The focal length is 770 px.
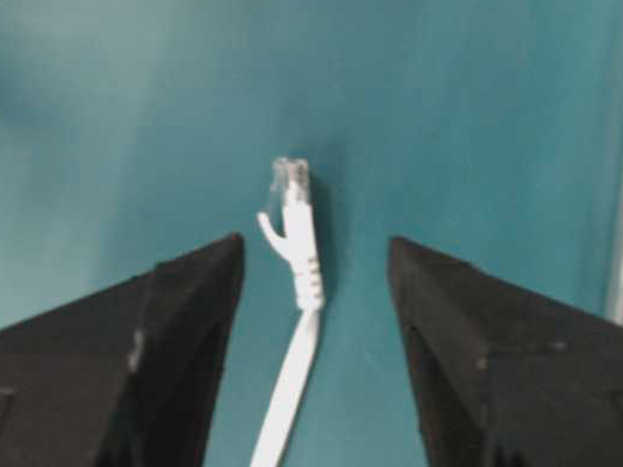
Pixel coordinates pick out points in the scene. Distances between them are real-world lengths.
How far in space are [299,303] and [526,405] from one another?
13.4 centimetres

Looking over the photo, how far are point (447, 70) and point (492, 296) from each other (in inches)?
4.73

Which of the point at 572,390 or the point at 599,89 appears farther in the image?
the point at 599,89

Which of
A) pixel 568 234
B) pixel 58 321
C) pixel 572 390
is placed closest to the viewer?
pixel 572 390

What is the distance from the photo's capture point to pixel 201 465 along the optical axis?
0.423ft

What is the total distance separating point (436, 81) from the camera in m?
0.22

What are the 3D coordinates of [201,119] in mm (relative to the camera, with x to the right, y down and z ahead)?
(-31, -32, 217)

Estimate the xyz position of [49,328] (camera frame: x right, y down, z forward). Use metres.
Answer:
(-0.033, 0.012, 0.098)

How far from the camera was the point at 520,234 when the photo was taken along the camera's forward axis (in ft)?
0.70

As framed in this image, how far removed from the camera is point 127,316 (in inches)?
4.09

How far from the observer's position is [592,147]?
0.21 m

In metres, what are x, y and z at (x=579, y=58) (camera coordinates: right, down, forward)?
(0.075, -0.049, 0.216)

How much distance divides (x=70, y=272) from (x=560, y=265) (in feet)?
0.45

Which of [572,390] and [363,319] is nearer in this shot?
[572,390]

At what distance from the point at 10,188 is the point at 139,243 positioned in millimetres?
39

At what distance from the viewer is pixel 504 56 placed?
21.6cm

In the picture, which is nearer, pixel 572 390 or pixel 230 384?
pixel 572 390

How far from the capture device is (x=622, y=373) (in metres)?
0.08

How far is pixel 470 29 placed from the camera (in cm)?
21.7

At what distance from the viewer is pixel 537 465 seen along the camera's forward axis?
7.7 centimetres

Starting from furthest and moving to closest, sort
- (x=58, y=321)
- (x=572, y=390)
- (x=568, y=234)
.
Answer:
1. (x=568, y=234)
2. (x=58, y=321)
3. (x=572, y=390)

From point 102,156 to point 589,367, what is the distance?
163mm

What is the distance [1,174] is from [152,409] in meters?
0.14
